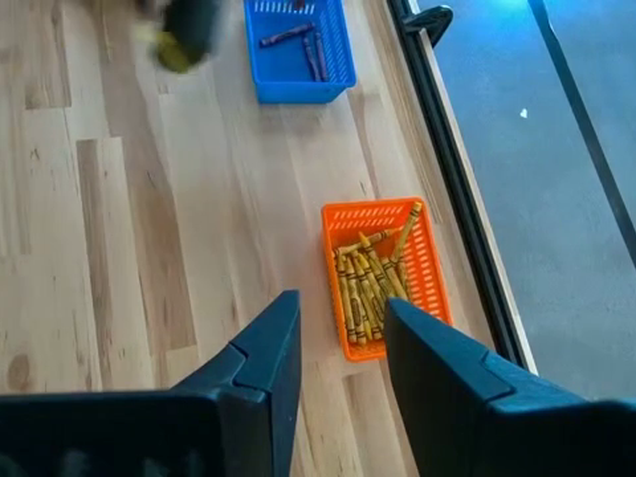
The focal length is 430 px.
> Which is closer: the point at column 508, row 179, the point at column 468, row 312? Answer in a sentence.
The point at column 468, row 312 is nearer.
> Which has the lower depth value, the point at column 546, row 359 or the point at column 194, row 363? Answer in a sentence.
Pretty sure it's the point at column 194, row 363.
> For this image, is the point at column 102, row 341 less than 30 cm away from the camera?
no
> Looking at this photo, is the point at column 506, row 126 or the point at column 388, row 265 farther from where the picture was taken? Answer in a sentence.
The point at column 506, row 126 is further away.
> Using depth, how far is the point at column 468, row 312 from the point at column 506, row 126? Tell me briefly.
Estimated: 148.3 cm.
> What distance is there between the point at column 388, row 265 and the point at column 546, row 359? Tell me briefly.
Around 131.4 cm.
